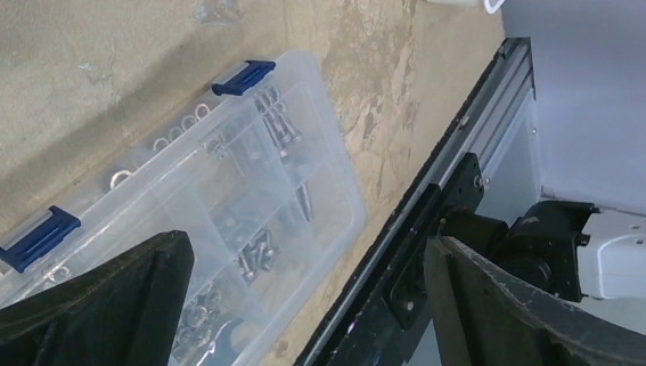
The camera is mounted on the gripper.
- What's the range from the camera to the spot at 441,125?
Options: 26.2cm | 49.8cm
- 49.8cm
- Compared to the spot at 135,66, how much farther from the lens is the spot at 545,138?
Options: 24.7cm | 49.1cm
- 49.1cm
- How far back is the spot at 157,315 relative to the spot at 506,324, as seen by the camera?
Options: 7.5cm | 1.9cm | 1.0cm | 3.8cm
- 3.8cm
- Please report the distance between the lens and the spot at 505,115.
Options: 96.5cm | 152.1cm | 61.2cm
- 61.2cm
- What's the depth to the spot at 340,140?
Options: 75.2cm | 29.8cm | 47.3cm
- 29.8cm
